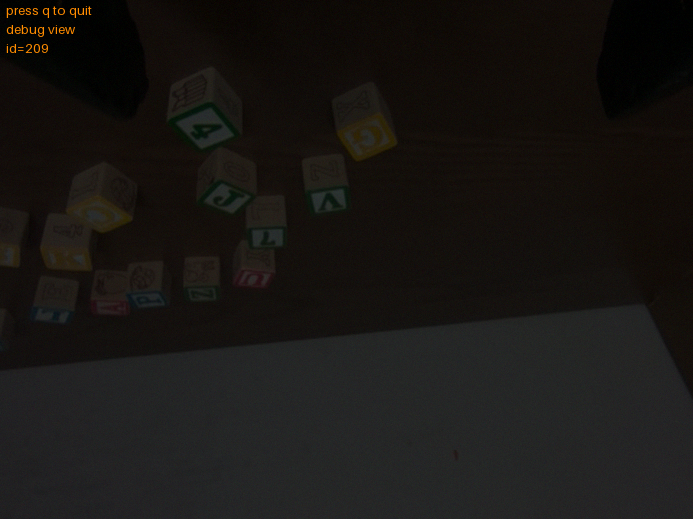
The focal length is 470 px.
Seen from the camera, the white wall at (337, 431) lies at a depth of 22 inches.
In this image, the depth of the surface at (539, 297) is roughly 24 inches.
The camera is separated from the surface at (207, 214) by 15 inches.
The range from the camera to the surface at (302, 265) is 18 inches.
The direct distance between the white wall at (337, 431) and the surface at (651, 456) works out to 16 inches.
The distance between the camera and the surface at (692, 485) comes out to 22 inches.
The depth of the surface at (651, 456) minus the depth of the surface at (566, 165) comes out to 7 inches.
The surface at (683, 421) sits 23 inches from the camera.
